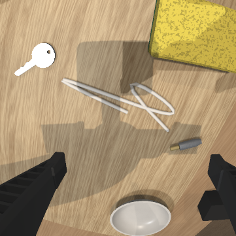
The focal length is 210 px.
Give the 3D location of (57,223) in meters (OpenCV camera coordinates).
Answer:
(-0.102, 0.172, 0.298)

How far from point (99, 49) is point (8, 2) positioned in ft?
0.363

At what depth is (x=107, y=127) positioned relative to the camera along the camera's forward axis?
8.64 inches

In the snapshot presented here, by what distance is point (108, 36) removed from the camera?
0.180 m

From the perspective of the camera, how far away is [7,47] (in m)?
0.185

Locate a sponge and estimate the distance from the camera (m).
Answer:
(199, 33), 0.147 m

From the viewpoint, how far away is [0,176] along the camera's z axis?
0.261 m

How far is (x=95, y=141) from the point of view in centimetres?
22.8

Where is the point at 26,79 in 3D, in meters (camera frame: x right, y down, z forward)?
(-0.097, -0.040, 0.199)

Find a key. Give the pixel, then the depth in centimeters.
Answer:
(39,57), 18.6 centimeters

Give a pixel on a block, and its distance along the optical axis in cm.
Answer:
(212,206), 23.6 cm

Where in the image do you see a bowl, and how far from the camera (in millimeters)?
[140,218], 278 millimeters

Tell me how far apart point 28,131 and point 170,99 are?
165mm

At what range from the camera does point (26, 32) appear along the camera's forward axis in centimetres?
17.9

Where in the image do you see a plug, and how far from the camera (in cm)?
[186, 144], 21.6 cm

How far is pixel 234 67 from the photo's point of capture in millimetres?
157

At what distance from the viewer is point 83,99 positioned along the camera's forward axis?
0.207 metres
